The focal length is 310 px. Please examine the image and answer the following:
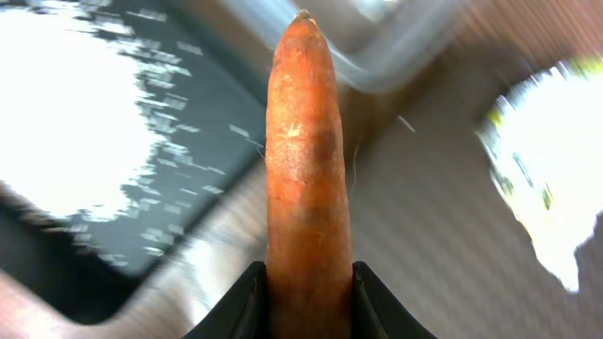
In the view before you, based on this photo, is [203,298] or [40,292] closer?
[40,292]

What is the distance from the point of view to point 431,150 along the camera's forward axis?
0.789 ft

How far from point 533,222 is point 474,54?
141mm

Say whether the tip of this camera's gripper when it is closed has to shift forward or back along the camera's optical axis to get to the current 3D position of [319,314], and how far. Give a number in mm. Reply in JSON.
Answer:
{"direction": "back", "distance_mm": 22}

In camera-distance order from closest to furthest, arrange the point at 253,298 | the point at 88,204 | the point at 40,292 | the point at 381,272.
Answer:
the point at 253,298, the point at 40,292, the point at 88,204, the point at 381,272

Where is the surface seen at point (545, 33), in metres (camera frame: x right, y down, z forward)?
(0.196, -0.112, 0.246)

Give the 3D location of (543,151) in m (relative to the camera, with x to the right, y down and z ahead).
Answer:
(0.176, -0.014, 0.224)

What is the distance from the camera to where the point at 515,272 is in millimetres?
260

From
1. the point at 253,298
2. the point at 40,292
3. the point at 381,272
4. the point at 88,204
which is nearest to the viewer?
the point at 253,298

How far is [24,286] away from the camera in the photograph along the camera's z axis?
179mm

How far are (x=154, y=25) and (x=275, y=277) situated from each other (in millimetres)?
201

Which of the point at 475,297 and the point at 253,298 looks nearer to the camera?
the point at 253,298

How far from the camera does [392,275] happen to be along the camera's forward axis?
0.807ft

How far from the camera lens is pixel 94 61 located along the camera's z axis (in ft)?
0.663

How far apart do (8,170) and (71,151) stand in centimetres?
4.1

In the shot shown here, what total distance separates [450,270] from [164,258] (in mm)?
226

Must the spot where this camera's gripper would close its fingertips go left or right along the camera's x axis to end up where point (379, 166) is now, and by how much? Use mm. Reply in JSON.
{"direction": "right", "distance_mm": 59}

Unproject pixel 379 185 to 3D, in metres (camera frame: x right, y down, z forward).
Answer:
(0.058, 0.011, 0.238)

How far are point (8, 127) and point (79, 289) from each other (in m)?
0.117

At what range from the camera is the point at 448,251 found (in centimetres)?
25.0

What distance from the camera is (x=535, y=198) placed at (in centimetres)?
23.2

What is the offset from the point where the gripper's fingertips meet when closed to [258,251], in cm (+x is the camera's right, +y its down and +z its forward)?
(-3.4, 2.8, 13.6)

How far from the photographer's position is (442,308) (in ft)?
0.834

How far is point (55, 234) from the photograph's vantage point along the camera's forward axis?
8.25 inches

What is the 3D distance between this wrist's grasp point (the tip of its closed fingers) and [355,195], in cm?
14.7

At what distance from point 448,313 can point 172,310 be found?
22.3cm
